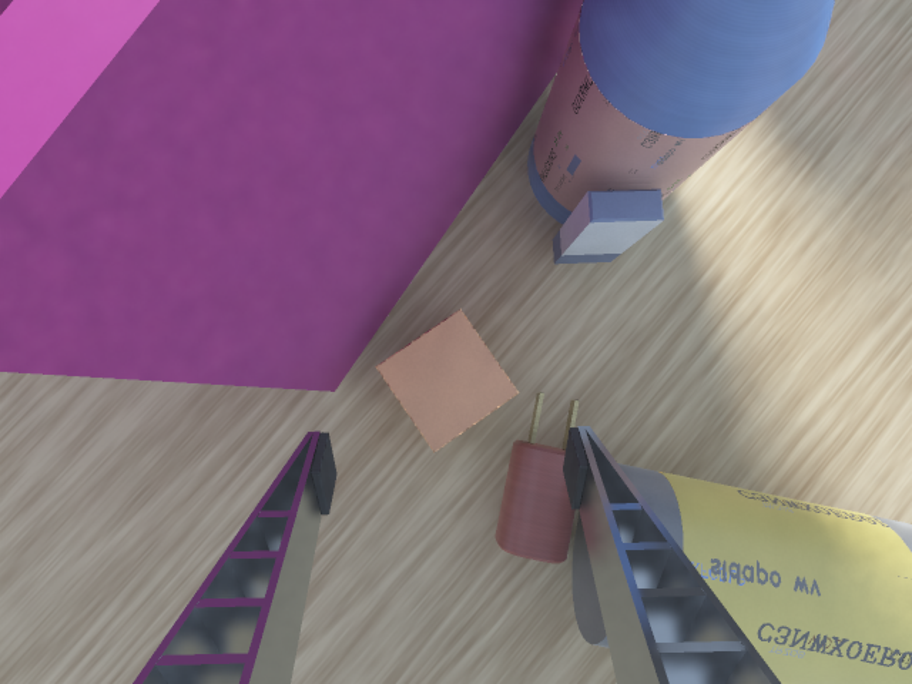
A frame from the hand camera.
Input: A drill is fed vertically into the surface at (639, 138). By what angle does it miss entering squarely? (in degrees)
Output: 90°
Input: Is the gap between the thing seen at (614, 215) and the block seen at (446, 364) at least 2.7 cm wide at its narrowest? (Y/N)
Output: Y
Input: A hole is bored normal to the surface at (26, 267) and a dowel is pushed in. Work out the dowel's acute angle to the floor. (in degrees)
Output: 0°
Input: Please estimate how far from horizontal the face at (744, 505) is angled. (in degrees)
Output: 60°
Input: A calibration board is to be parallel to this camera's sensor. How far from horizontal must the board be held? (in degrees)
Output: 6°
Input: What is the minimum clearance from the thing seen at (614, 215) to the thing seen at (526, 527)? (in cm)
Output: 5.1 cm
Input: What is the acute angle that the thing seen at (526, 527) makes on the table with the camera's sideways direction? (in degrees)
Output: 78°
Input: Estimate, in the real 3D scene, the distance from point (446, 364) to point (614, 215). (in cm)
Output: 6.9 cm
